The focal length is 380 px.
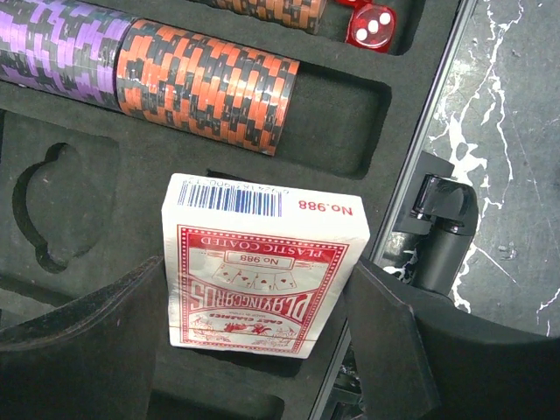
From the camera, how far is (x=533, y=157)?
0.209 m

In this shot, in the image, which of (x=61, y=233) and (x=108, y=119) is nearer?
(x=108, y=119)

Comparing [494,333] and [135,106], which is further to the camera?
[135,106]

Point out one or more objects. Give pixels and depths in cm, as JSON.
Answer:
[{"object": "case handle", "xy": [441, 227], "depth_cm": 19.8}, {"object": "red card deck", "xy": [263, 262], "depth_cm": 12.9}, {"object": "red die", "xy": [371, 24], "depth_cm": 15.4}, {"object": "moulded tray", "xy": [110, 188], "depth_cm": 18.2}]

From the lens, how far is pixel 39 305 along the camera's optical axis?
18.7 centimetres

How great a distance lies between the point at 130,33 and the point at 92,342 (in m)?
0.116

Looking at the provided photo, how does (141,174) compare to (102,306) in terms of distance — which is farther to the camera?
(141,174)

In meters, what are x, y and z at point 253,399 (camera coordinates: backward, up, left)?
(-0.214, -0.108, 0.015)

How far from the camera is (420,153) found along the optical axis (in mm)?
160

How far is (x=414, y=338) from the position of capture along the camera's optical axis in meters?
0.085

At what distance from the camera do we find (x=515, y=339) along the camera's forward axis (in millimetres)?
65

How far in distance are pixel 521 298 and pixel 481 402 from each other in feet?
0.655

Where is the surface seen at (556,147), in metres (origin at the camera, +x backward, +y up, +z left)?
(-0.207, 0.033, -0.147)

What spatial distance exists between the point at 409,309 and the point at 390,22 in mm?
119

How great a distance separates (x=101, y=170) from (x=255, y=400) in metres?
0.150

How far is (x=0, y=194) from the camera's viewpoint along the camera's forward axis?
0.188 metres

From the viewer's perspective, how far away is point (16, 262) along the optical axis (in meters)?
0.196

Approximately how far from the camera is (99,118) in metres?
0.164
